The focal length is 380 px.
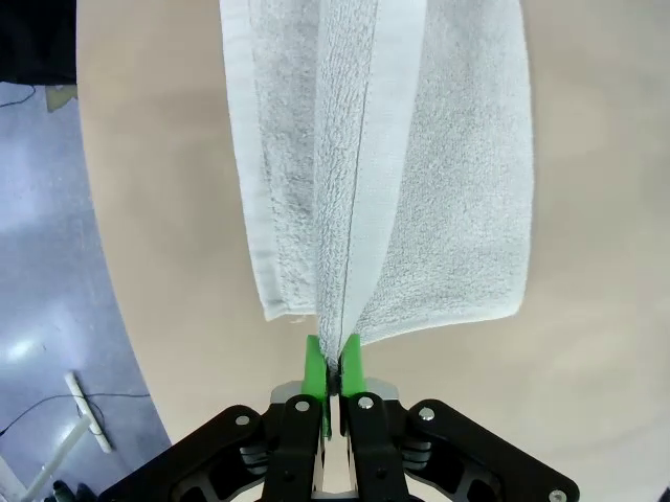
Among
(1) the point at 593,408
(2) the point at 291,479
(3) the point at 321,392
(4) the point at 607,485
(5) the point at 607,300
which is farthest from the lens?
(4) the point at 607,485

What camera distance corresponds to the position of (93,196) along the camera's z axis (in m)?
0.219

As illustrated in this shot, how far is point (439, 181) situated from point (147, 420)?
176.6 centimetres

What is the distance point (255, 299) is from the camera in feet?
0.768

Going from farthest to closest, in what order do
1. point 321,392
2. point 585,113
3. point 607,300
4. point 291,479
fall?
point 607,300, point 585,113, point 321,392, point 291,479

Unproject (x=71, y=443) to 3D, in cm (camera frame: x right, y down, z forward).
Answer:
(-124.7, 88.5, 133.9)

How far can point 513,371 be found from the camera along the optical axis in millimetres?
242

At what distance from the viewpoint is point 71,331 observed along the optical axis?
1351 mm

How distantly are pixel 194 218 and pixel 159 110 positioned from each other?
0.070 m

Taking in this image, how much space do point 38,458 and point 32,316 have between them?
135.5cm

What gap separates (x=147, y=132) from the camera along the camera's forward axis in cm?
20.4

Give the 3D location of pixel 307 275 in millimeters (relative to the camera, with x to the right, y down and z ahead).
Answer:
(-16, 11, 227)

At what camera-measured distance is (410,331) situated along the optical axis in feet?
0.747

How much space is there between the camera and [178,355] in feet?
0.831

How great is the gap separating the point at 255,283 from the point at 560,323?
20.7 cm

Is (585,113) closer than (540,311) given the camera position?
Yes

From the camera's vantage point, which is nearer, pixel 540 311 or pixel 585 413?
pixel 540 311

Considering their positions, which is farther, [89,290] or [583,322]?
[89,290]

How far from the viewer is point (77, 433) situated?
4.573 ft

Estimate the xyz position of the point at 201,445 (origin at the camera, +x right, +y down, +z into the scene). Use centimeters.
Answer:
(-3.5, 4.9, 8.7)

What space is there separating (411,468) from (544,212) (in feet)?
0.569

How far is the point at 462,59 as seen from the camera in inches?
6.88

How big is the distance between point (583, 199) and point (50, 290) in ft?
5.731
